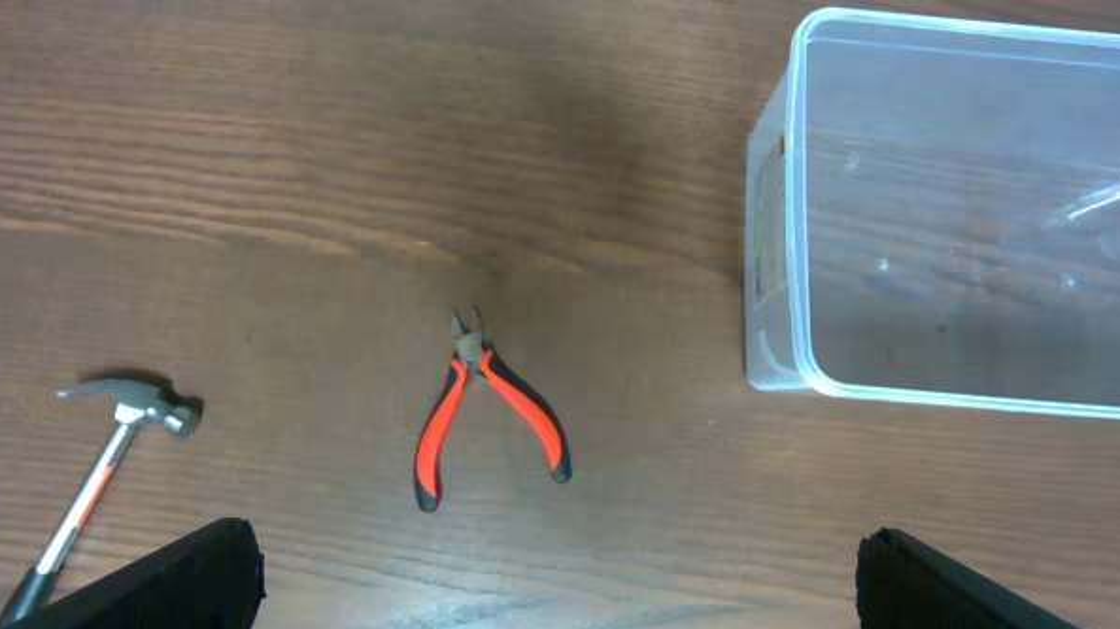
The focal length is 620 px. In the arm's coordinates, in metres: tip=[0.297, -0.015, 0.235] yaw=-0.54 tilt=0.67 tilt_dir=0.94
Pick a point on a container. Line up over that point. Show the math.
Container: pixel (954, 163)
Where the gripper would land: (525, 493)
Gap right in the picture ≈ 0.268 m
Gap up in the picture ≈ 0.206 m
Picture right, in the arm's axes = (cos(yaw), sin(yaw)) = (cos(-0.54), sin(-0.54)) = (0.858, -0.514)
Picture up, in the arm's axes = (-sin(yaw), cos(yaw)) = (0.514, 0.858)
Move = gap right × picture right + gap up × picture up = 0.268 × (0.858, -0.514) + 0.206 × (0.514, 0.858) = (0.336, 0.039) m
Goal = tip + move = (0.297, -0.015) + (0.336, 0.039) = (0.633, 0.024) m
Length of the move = √(0.336² + 0.039²) = 0.338 m
Lined up before moving (within 0.02 m)? 0.338 ≥ 0.02, so no
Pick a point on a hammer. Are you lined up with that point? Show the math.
Hammer: pixel (144, 399)
Where the gripper would land: (525, 493)
Gap right in the picture ≈ -0.201 m
Gap up in the picture ≈ 0.045 m
Picture right, in the arm's axes = (cos(yaw), sin(yaw)) = (cos(-0.54), sin(-0.54)) = (0.858, -0.514)
Picture up, in the arm's axes = (-sin(yaw), cos(yaw)) = (0.514, 0.858)
Move = gap right × picture right + gap up × picture up = -0.201 × (0.858, -0.514) + 0.045 × (0.514, 0.858) = (-0.149, 0.142) m
Goal = tip + move = (0.297, -0.015) + (-0.149, 0.142) = (0.148, 0.127) m
Length of the move = √((-0.149)² + 0.142²) = 0.206 m
Lined up (within 0.02 m)? 0.206 ≥ 0.02, so no
